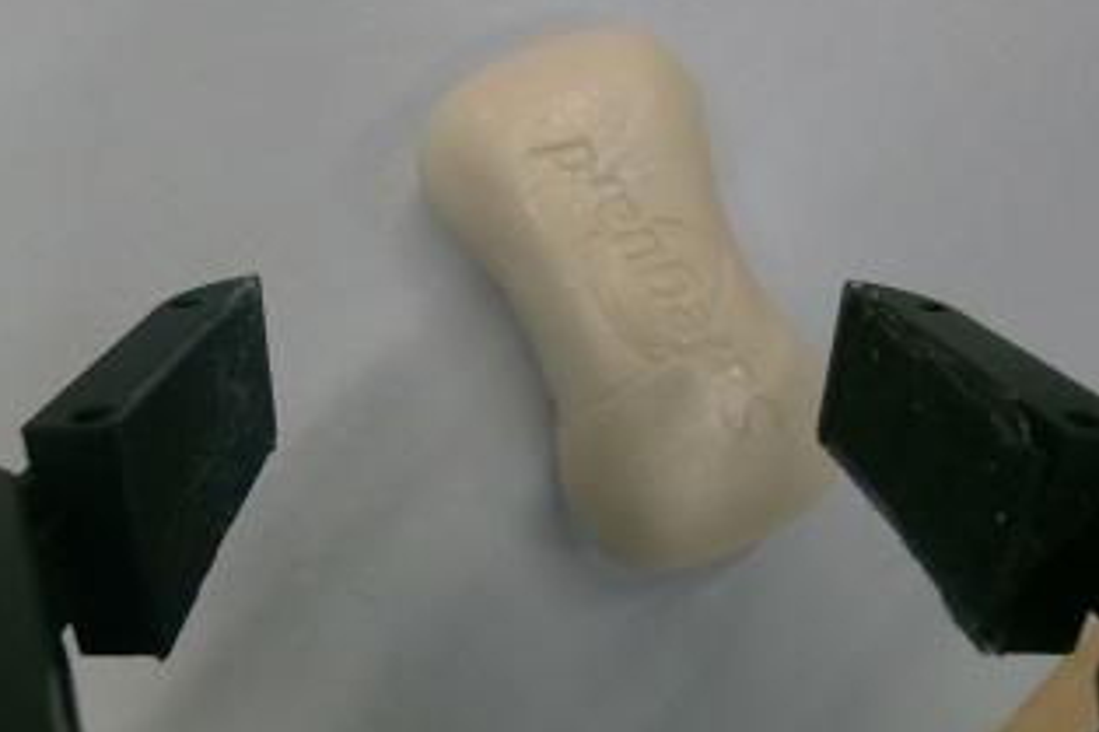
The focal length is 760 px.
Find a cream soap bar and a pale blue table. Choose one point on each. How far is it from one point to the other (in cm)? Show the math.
Cream soap bar: at (642, 292), depth ≈ 12.3 cm
Pale blue table: at (22, 96), depth ≈ 14.9 cm
Gap across the image ≈ 12.4 cm
Depth gap = 14.9 − 12.3 = 2.6 cm
Distance = √(gap across the image² + depth gap²) = √(12.4² + 2.6²) = 12.7 cm
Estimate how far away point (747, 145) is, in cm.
16.0
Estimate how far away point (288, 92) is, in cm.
15.3
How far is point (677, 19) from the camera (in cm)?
16.1
